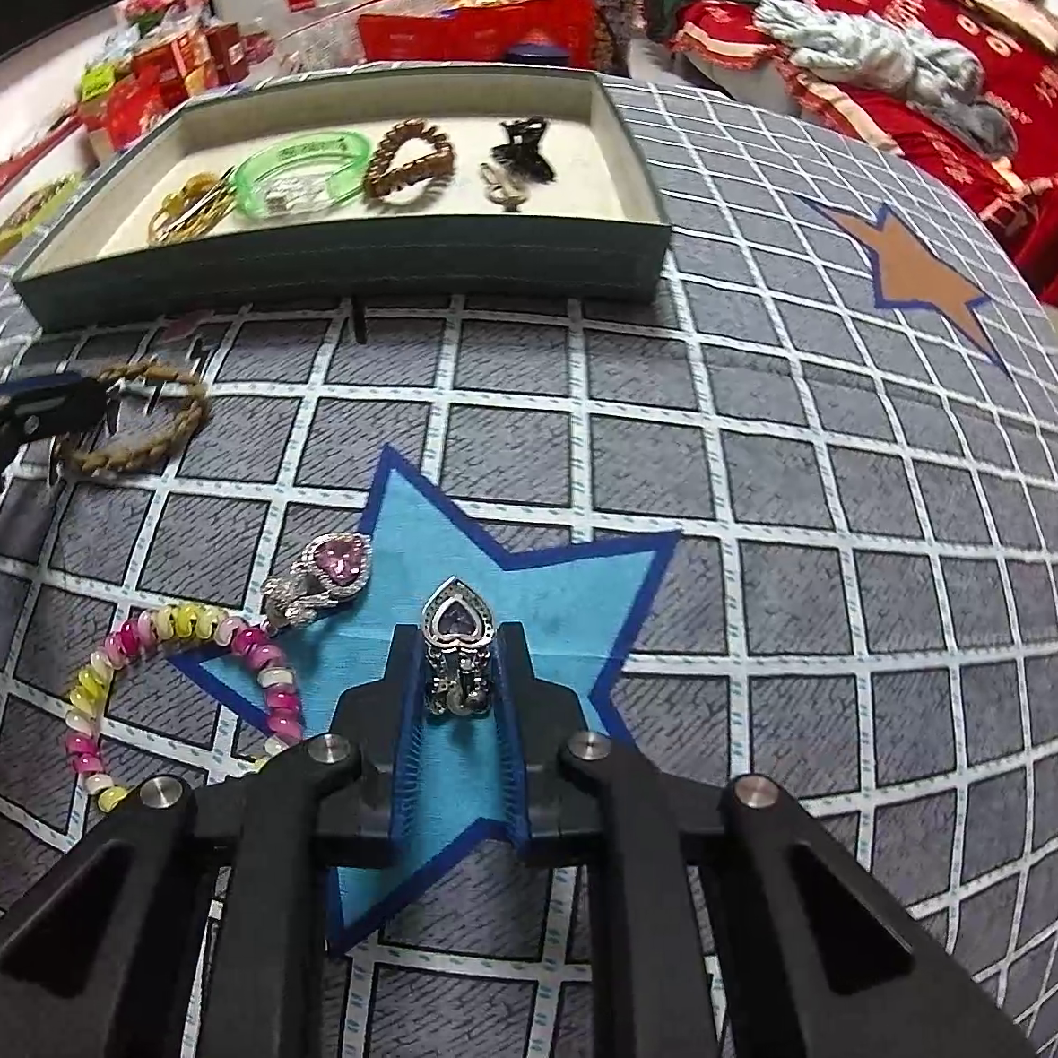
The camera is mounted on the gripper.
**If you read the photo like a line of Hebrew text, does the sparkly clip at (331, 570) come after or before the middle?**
after

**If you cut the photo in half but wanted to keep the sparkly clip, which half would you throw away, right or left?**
right

